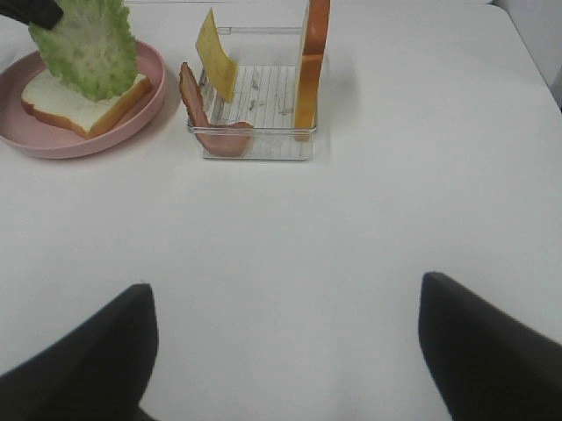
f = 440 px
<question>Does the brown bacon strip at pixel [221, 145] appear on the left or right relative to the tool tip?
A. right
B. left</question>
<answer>B.</answer>
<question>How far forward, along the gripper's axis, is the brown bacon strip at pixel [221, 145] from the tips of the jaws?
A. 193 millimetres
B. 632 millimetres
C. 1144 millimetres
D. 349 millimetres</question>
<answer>D.</answer>
